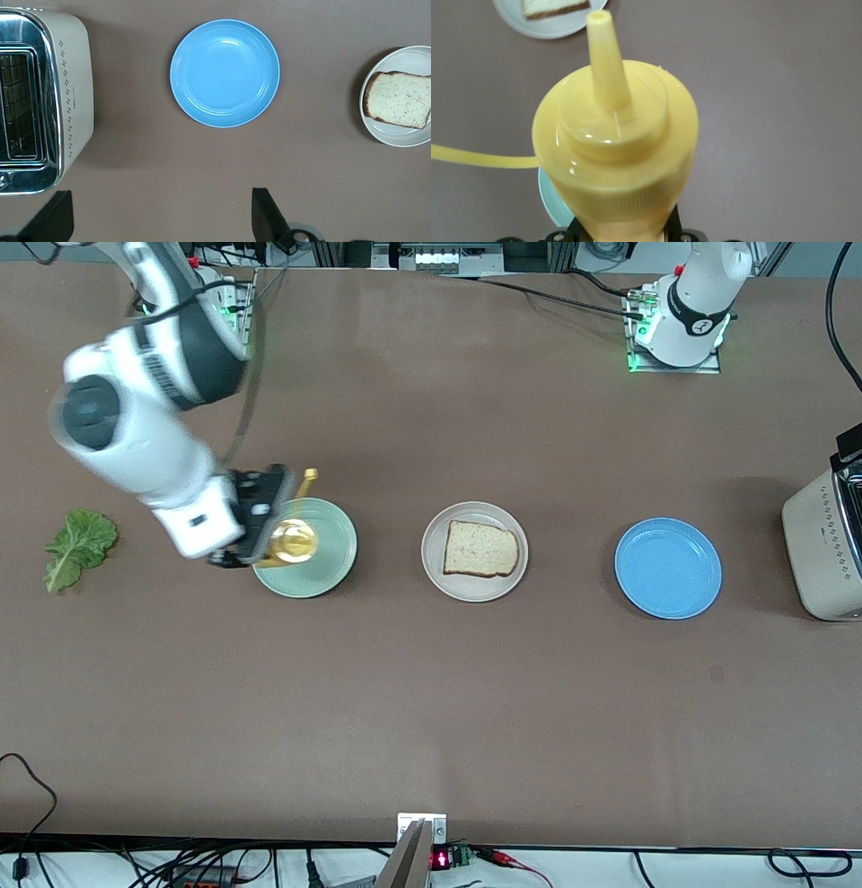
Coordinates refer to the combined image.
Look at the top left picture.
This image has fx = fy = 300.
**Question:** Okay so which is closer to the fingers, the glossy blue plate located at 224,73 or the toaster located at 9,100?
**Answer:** the toaster

